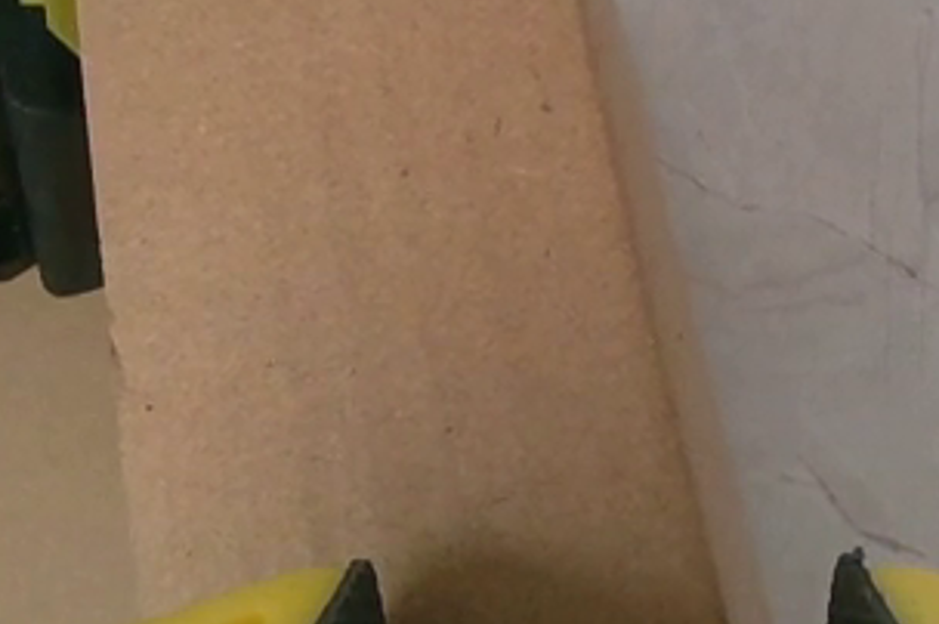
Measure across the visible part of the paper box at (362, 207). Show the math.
Physical size: about 4.7 cm
Edge pixels: (107, 261), (618, 154)
Size in pixels = sqrt((618 - 107)^2 + (261 - 154)^2) = 522 px
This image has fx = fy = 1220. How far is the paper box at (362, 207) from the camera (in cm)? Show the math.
Distance = focal length * physical size / size in pixels = 1220 * 4.7 / 522 = 11.0 cm
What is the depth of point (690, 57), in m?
0.270
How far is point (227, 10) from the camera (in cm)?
11.5
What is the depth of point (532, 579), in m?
0.095
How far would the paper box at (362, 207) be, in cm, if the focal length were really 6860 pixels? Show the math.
Distance = focal length * physical size / size in pixels = 6860 * 4.7 / 522 = 61.8 cm
